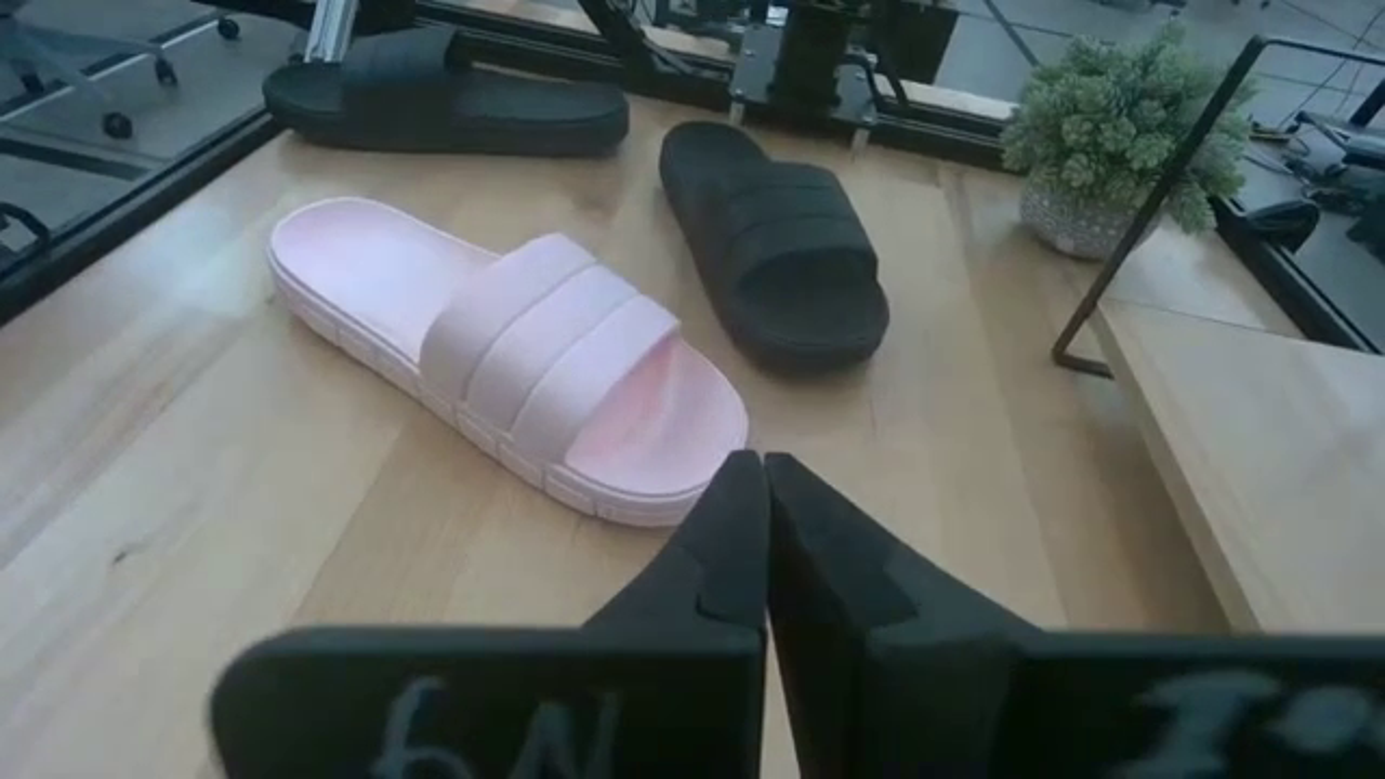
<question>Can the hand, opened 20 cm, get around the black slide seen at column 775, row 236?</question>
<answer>yes</answer>
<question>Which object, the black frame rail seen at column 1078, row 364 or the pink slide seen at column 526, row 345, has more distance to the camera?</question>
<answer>black frame rail</answer>
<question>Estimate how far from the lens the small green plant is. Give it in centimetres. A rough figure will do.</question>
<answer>42</answer>
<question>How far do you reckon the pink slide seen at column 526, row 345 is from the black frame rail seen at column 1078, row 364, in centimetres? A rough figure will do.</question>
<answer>32</answer>
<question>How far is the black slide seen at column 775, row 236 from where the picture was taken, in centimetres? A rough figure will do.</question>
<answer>36</answer>
